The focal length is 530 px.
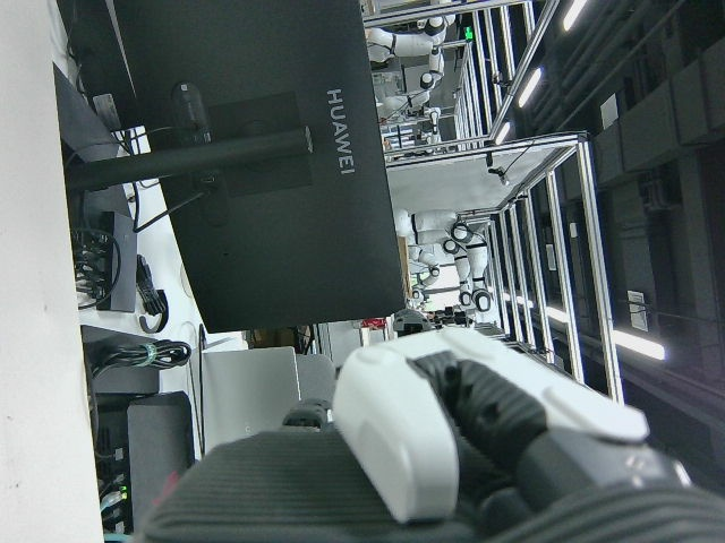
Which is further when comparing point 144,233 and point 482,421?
point 144,233

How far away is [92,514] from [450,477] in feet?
1.88

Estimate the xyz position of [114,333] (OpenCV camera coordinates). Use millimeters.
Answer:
(-317, 74, 668)

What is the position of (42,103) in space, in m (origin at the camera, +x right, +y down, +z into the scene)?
(-0.332, -0.178, 0.540)

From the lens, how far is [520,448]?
8.7 cm

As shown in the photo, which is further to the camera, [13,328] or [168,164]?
[168,164]

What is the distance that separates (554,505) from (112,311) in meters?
0.73

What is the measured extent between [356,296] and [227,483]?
667mm

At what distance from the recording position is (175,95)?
0.68 metres

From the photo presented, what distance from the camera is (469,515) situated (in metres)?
0.09

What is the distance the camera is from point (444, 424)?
87 mm

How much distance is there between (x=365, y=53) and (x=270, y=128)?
0.15 metres

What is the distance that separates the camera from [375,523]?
0.275 ft

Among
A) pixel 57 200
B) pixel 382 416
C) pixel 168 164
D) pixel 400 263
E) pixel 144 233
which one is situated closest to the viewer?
pixel 382 416

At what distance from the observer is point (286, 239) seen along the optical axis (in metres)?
0.74

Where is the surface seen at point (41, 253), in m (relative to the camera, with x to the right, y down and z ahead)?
(-0.314, -0.021, 0.511)

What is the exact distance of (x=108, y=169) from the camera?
636 mm

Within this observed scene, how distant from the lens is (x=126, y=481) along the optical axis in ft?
2.20

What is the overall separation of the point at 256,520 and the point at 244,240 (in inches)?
27.31

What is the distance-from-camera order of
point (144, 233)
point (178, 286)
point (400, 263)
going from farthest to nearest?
point (178, 286) > point (144, 233) > point (400, 263)

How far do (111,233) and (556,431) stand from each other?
737 mm

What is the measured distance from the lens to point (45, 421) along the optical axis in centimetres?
49.2

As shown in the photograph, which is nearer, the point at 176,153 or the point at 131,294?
the point at 176,153
